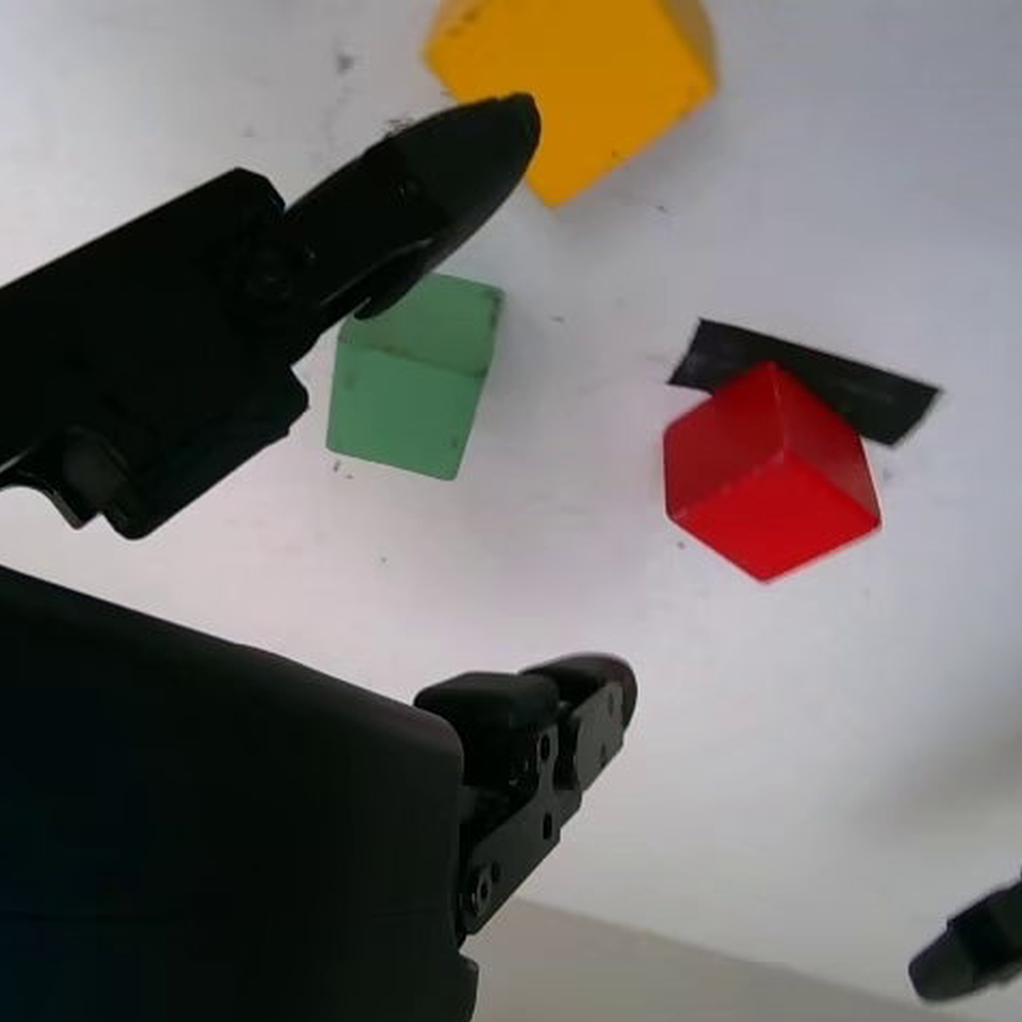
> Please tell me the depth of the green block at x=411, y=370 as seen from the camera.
about 255 mm
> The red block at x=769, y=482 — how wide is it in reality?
about 65 mm
